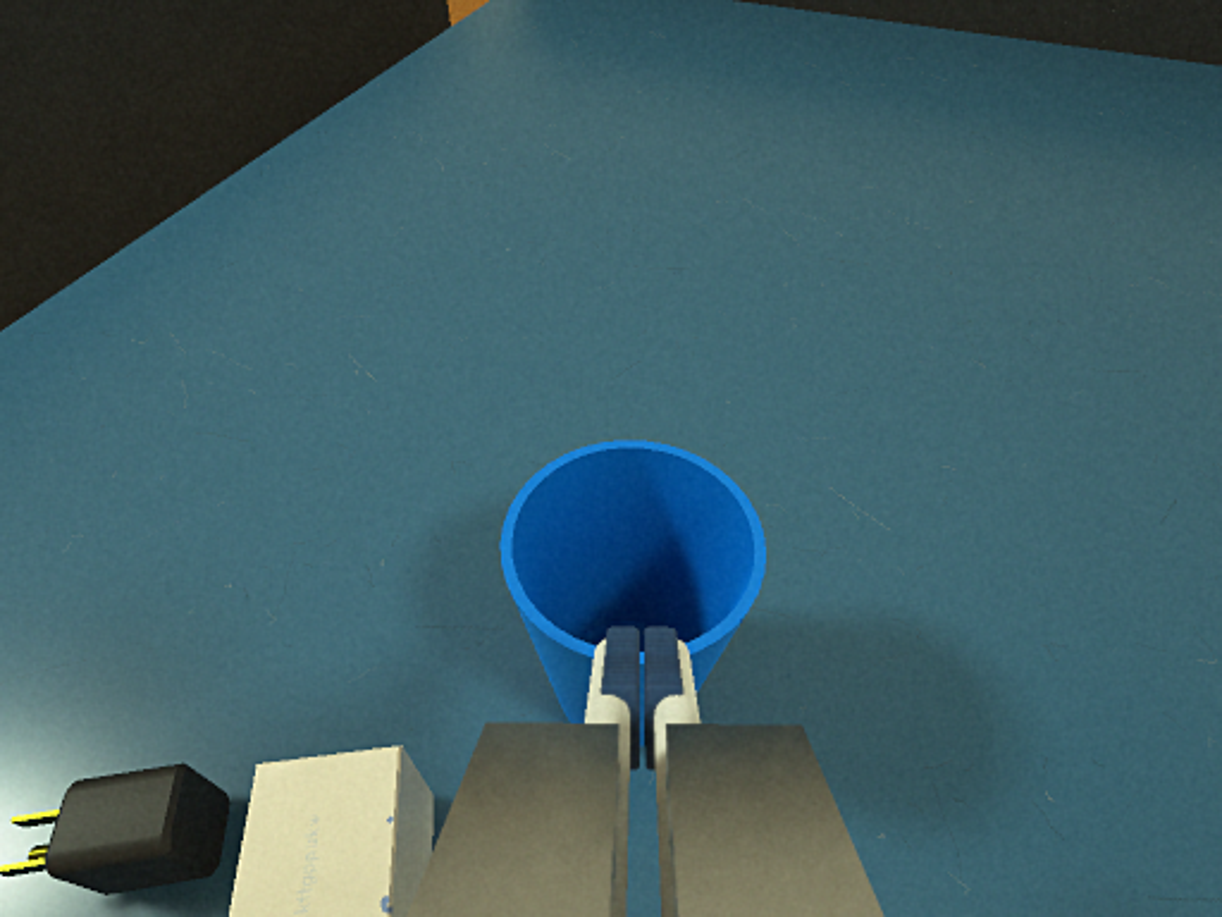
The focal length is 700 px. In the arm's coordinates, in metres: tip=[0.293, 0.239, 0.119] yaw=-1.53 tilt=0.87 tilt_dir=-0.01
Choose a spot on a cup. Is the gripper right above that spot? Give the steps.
Cup: pixel (628, 557)
Spot straight below the gripper: (623, 833)
Gap right in the image ≈ 0.000 m
Gap up in the image ≈ 0.078 m
Image right, in the arm's axes = (cos(yaw), sin(yaw)) = (cos(-1.53), sin(-1.53)) = (0.041, -0.999)
Image up, in the arm's axes = (-sin(yaw), cos(yaw)) = (0.999, 0.041)
Move = gap right * image right + gap up * image up = 0.000 * (0.041, -0.999) + 0.078 * (0.999, 0.041) = (0.078, 0.003) m
Goal = tip + move = (0.293, 0.239) + (0.078, 0.003) = (0.371, 0.242) m
Distance to move = sqrt(0.078^2 + 0.003^2) = 0.078 m
Lined up (within 0.02 m)? 0.078 >= 0.02, so no
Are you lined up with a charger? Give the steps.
Charger: pixel (132, 832)
Spot straight below the gripper: (623, 833)
Gap right in the image ≈ -0.135 m
Gap up in the image ≈ -0.010 m
Image right, in the arm's axes = (cos(yaw), sin(yaw)) = (cos(-1.53), sin(-1.53)) = (0.041, -0.999)
Image up, in the arm's axes = (-sin(yaw), cos(yaw)) = (0.999, 0.041)
Move = gap right * image right + gap up * image up = -0.135 * (0.041, -0.999) + (-0.010) * (0.999, 0.041) = (-0.016, 0.134) m
Goal = tip + move = (0.293, 0.239) + (-0.016, 0.134) = (0.277, 0.373) m
Distance to move = sqrt((-0.016)^2 + 0.134^2) = 0.135 m
Lined up (within 0.02 m)? 0.135 >= 0.02, so no
